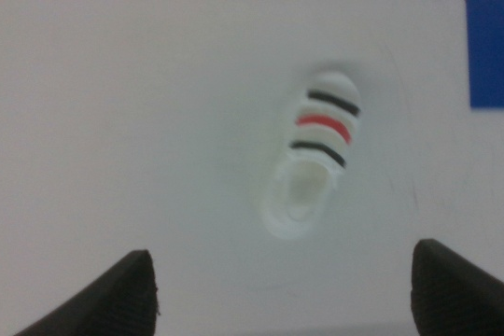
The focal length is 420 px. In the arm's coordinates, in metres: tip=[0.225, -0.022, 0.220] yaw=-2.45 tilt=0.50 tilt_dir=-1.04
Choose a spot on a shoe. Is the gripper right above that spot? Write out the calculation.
Shoe: at (311, 153)
Spot straight below the gripper: (261, 237)
Error right in the picture ~ 0.038 m
Error up in the picture ~ 0.060 m
Picture right, in the arm's axes = (cos(yaw), sin(yaw)) = (cos(-2.45), sin(-2.45)) = (-0.770, -0.638)
Picture up, in the arm's axes = (-sin(yaw), cos(yaw)) = (0.638, -0.770)
Move = error right * picture right + error up * picture up = 0.038 * (-0.770, -0.638) + 0.060 * (0.638, -0.770) = (0.009, -0.070) m
Goal = tip + move = (0.225, -0.022) + (0.009, -0.070) = (0.234, -0.092) m
Length of the move = sqrt(0.009**2 + (-0.070)**2) = 0.071 m
Lined up (within 0.02 m)? 0.071 >= 0.02, so no
